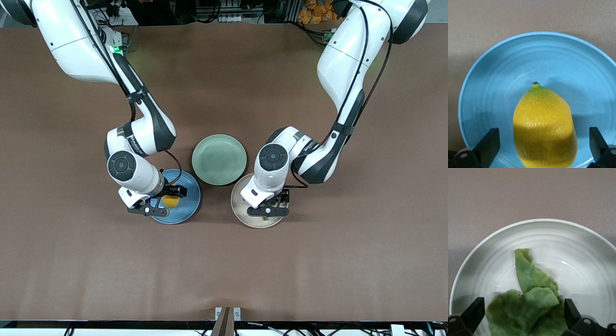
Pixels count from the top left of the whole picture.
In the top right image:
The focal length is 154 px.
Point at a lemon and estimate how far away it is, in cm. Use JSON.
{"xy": [545, 126], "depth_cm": 12.8}
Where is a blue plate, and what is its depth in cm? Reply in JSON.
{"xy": [546, 57], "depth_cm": 16.7}
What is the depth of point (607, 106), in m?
0.17
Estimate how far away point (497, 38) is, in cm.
17.9
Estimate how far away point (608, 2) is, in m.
0.16
